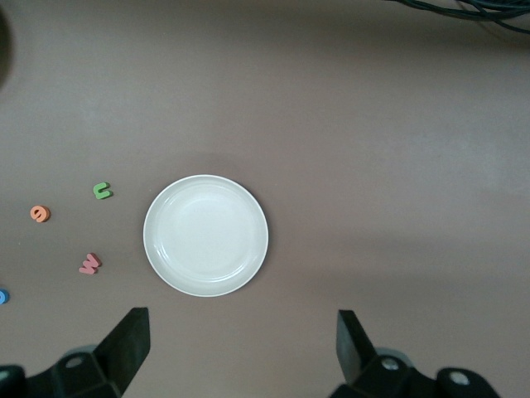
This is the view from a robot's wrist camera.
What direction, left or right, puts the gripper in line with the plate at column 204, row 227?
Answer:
Left.
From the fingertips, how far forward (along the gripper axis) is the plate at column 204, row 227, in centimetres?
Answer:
Approximately 36.5 centimeters.
